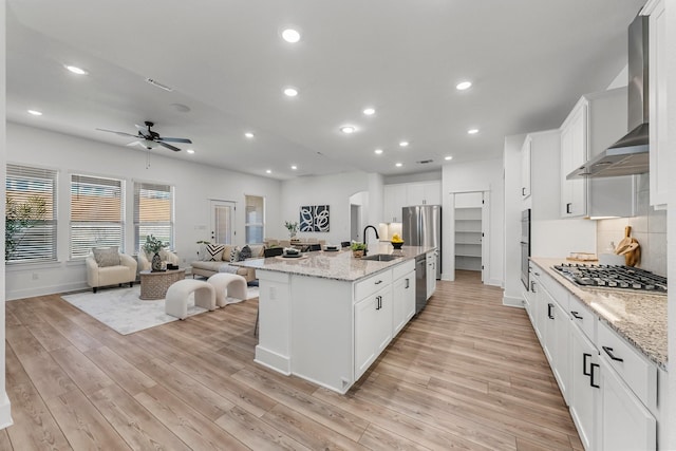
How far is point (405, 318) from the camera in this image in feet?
10.5

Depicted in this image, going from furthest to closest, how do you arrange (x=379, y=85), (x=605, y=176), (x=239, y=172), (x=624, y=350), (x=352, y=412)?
(x=239, y=172) → (x=379, y=85) → (x=605, y=176) → (x=352, y=412) → (x=624, y=350)

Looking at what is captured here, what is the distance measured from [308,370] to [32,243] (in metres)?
5.76

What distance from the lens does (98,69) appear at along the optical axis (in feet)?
9.22

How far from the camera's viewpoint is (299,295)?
7.48ft

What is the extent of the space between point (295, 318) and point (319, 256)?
1245mm

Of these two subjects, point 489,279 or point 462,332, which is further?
point 489,279

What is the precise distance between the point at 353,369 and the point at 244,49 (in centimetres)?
269

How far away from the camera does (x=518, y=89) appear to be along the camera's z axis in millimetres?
2867

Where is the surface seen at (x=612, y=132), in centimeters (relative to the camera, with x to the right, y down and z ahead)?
(211, -72, 206)

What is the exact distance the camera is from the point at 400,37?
206 centimetres

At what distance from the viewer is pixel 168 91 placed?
3238mm

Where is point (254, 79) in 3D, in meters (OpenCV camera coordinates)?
(-0.83, -1.44, 2.64)

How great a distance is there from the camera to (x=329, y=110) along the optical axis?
3.37 m

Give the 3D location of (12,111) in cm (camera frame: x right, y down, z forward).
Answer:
(-484, -170, 397)

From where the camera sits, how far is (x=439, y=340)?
9.78 ft

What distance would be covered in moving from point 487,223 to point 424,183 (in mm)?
1818

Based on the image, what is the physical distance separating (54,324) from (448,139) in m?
6.23

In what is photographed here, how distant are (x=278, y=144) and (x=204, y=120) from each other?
1536mm

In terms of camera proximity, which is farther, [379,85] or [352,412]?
[379,85]

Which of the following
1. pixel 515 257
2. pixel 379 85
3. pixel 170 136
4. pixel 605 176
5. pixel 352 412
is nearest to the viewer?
pixel 352 412

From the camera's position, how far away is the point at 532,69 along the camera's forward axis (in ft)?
8.18

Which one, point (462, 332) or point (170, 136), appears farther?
point (170, 136)
